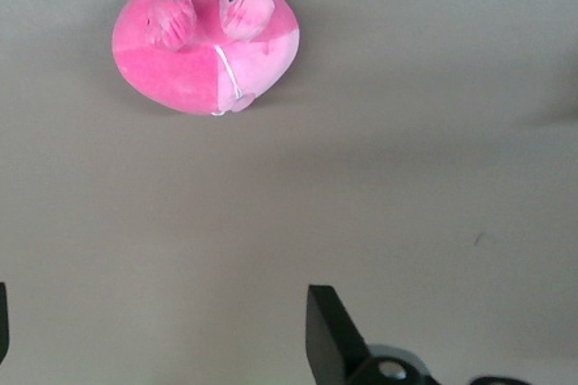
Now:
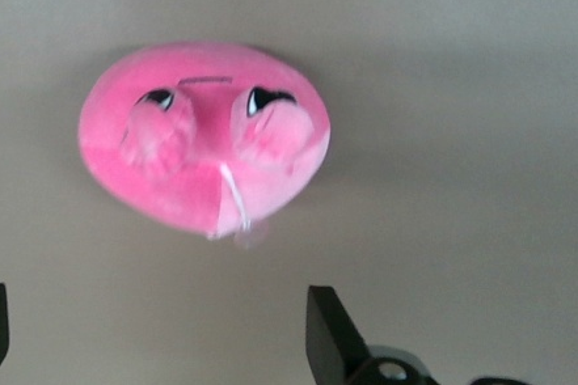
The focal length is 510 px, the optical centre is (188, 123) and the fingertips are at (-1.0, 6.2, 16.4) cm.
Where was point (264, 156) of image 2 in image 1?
[241, 25]
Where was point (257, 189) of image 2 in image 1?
[243, 63]
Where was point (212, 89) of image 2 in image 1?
out of view
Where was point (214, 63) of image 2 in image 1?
out of view
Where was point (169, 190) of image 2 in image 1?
[181, 73]
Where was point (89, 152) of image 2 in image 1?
[121, 57]
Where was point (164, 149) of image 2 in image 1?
[174, 23]
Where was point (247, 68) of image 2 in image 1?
out of view
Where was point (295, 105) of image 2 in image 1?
out of view
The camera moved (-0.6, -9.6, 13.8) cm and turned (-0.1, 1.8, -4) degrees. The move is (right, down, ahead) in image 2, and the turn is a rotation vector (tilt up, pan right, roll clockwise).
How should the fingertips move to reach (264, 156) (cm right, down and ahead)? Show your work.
In image 1: (241, 25)
Lens distortion: small
With the camera's turn undone = (241, 25) rotated by (0.1, -1.8, 4) degrees = (232, 28)
Shift in y = 28 - 156 = -128 px
Pixels from centre = 28 - 123 = -95 px
Depth = (focal length * move down - pixels from centre * move ahead) / shift = (510 * (-9.6) - (-95) * 13.8) / (-128) = (-4896 - (-1311)) / (-128) = -3585 / (-128) = 28.0 cm
Right of the camera = (x - centre x) * depth / focal length = (264 - 188) * 28.0 / 510 = 4.2 cm
Down from the camera = (y - centre y) * depth / focal length = (156 - 123) * 28.0 / 510 = 1.8 cm
From the fingertips = (right, down, depth) - fingertips = (4.2, 1.8, 28.0) - (-1.0, 6.2, 16.4) = (5.2, -4.4, 11.6) cm
Would closing now pinch that exact spot? no
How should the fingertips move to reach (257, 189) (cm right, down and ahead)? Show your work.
In image 1: (243, 63)
Lens distortion: small
With the camera's turn undone = (243, 63) rotated by (0.1, -1.8, 4) degrees = (231, 66)
Shift in y = 66 - 189 = -123 px
Pixels from centre = 66 - 123 = -57 px
Depth = (focal length * move down - pixels from centre * move ahead) / shift = (510 * (-9.6) - (-57) * 13.8) / (-123) = (-4896 - (-786.6)) / (-123) = -4109.4 / (-123) = 33.4 cm
Right of the camera = (x - centre x) * depth / focal length = (257 - 188) * 33.4 / 510 = 4.5 cm
Down from the camera = (y - centre y) * depth / focal length = (189 - 123) * 33.4 / 510 = 4.3 cm
From the fingertips = (right, down, depth) - fingertips = (4.5, 4.3, 33.4) - (-1.0, 6.2, 16.4) = (5.5, -1.9, 17.0) cm
Would closing now pinch that exact spot? no
